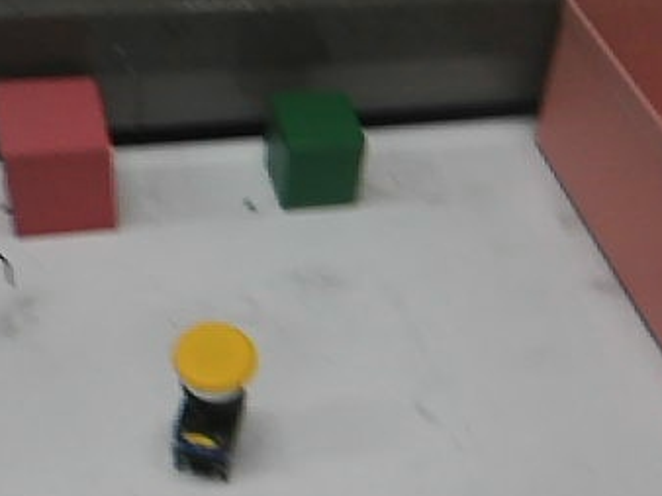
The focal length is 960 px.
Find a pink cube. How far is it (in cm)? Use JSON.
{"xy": [49, 126], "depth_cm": 52.4}
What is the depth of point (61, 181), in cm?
53.0
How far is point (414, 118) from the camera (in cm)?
65.0
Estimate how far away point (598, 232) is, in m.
0.594
